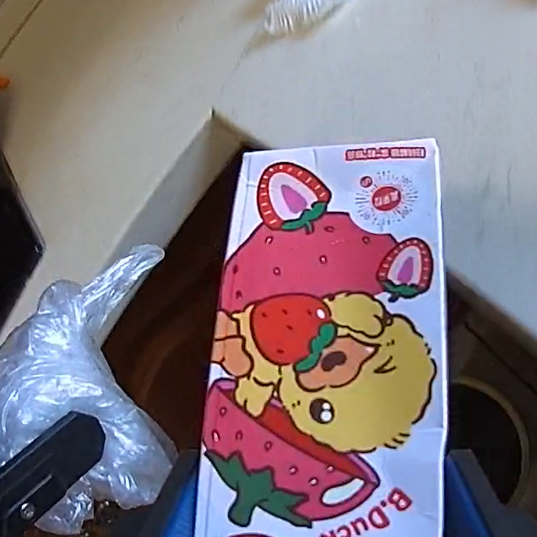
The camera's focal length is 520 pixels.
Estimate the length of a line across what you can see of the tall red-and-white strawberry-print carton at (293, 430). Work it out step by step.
Actual span ~ 5.2 cm
Edges: (204, 426), (445, 439)
Span in pixels = sqrt((445 - 204)**2 + (439 - 426)**2) = 241 px
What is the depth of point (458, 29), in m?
0.229
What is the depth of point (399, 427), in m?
0.102
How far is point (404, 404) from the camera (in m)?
0.104
